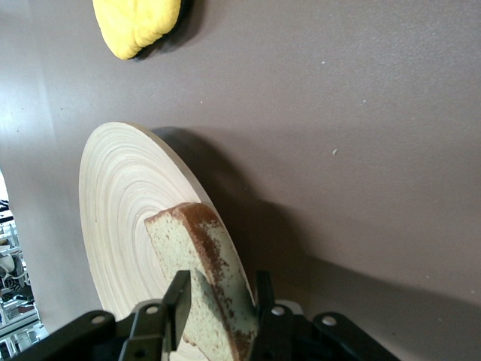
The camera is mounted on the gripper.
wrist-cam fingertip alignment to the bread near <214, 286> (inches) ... left 0.2 and up 0.2
